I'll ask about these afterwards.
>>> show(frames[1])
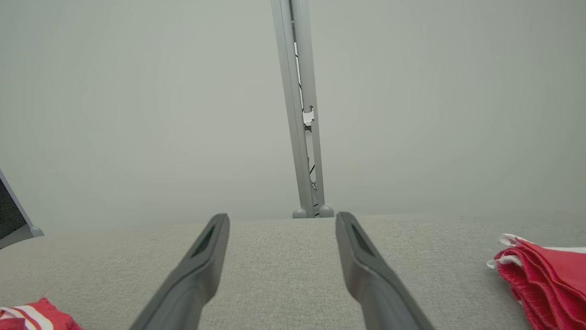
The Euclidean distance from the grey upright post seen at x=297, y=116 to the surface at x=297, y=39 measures 162 mm.
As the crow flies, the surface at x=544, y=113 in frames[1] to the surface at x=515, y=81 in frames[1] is 95 mm.
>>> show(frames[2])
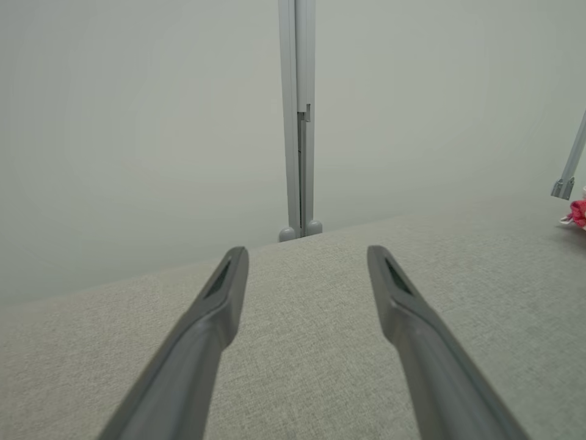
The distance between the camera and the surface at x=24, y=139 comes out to 474 mm.
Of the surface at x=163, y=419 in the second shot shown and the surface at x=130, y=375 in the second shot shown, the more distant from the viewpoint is the surface at x=130, y=375 in the second shot shown.
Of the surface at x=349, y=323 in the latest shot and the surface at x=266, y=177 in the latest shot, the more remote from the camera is the surface at x=266, y=177 in the latest shot.
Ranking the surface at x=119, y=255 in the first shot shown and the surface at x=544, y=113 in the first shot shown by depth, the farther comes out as the surface at x=544, y=113 in the first shot shown.
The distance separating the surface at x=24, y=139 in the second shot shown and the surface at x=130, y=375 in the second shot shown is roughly 455 mm.
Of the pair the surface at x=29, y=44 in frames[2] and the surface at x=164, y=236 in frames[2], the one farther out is the surface at x=164, y=236 in frames[2].
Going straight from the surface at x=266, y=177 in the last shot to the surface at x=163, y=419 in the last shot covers 591 mm.
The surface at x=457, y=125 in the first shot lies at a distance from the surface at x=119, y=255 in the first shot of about 705 mm.
